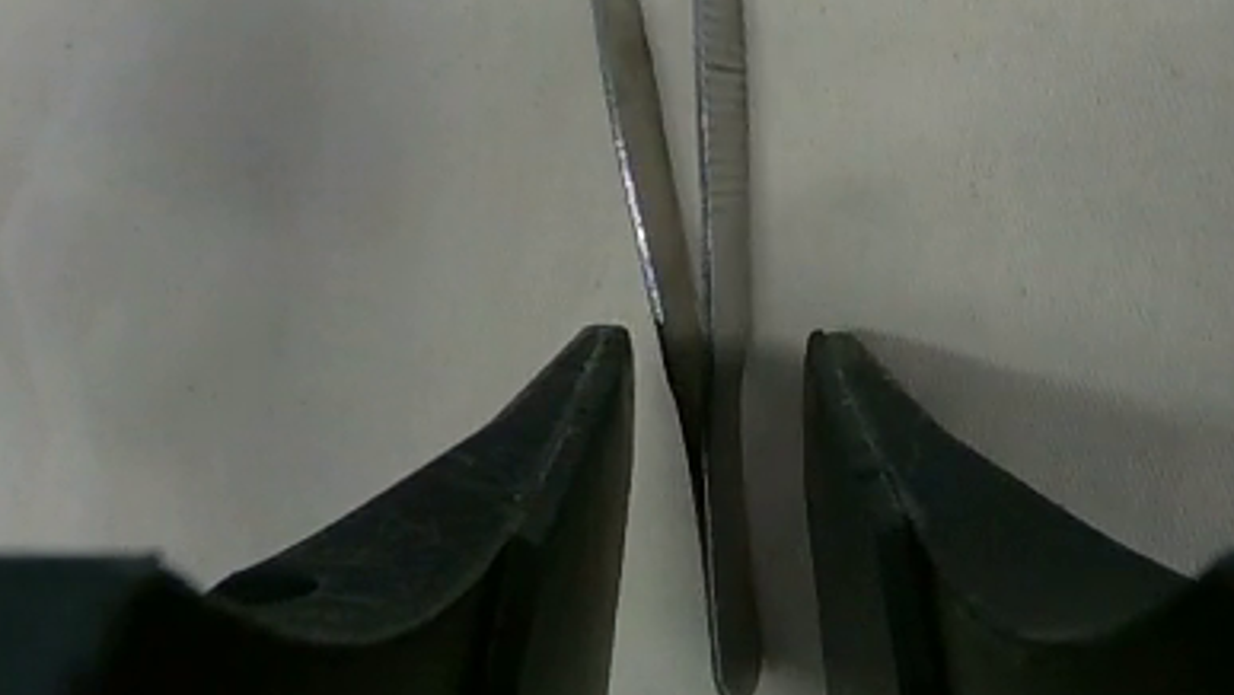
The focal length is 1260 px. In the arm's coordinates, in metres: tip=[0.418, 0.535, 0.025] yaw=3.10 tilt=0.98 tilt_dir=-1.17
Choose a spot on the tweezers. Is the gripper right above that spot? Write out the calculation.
Tweezers: at (703, 314)
Spot straight below the gripper: (700, 340)
Error right in the picture ≈ 0.000 m
Error up in the picture ≈ 0.003 m
Picture right, in the arm's axes = (cos(yaw), sin(yaw)) = (cos(3.10), sin(3.10)) = (-0.999, 0.042)
Picture up, in the arm's axes = (-sin(yaw), cos(yaw)) = (-0.042, -0.999)
Move = error right × picture right + error up × picture up = 0.000 × (-0.999, 0.042) + 0.003 × (-0.042, -0.999) = (0.000, -0.003) m
Target = tip + move = (0.418, 0.535) + (0.000, -0.003) = (0.418, 0.532) m
Distance to move = √(0.000² + (-0.003)²) = 0.003 m
Lined up (within 0.02 m)? 0.003 < 0.02, so yes
